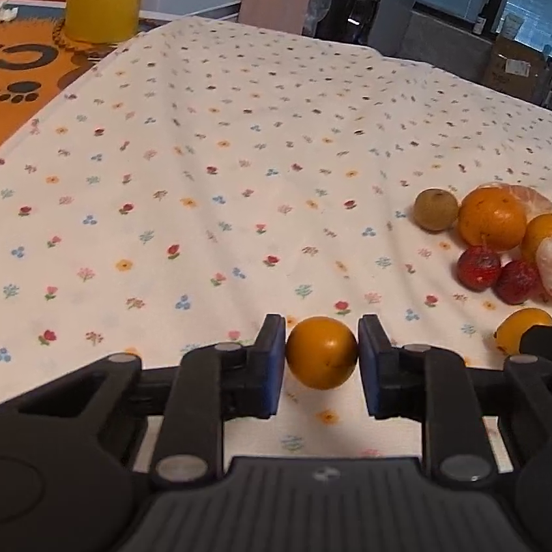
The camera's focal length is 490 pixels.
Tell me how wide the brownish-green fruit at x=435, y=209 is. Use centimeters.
approximately 2.8 centimeters
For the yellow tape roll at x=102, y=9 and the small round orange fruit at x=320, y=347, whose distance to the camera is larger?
the yellow tape roll
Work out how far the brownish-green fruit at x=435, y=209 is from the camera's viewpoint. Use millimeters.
approximately 286 millimeters
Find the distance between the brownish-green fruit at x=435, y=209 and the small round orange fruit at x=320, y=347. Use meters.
approximately 0.169 meters
